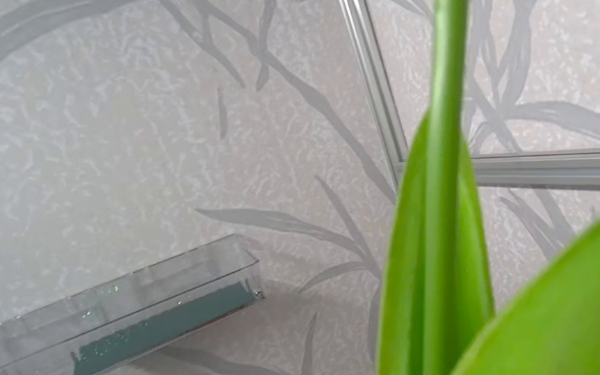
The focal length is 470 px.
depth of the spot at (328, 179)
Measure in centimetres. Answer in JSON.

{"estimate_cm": 82.2}

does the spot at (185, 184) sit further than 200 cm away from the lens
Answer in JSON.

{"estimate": false}

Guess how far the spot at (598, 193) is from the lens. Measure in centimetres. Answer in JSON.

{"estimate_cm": 47.4}

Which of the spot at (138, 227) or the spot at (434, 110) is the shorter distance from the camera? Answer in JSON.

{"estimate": "spot at (434, 110)"}

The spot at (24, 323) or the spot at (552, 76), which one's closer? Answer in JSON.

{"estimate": "spot at (552, 76)"}

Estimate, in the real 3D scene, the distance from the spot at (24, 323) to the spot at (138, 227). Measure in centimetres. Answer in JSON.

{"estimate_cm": 17.1}

